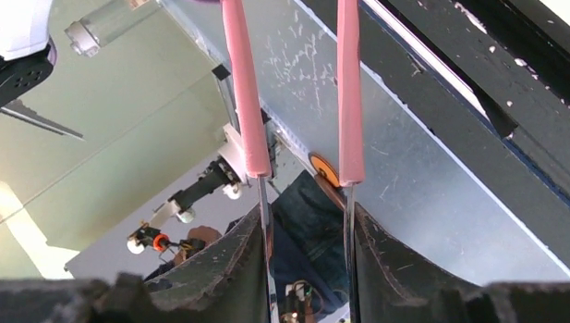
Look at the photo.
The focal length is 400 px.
point <356, 45> distance to camera: 117 mm.
point <118, 227> distance from viewpoint: 1766 mm.
estimated depth of point <68, 197>: 1611 mm.
nearer to lens (point <31, 34> / point <178, 110>): Point <31, 34>.
point <184, 21> camera depth: 807 mm.
sensor-to-point <438, 170> distance: 362 mm.
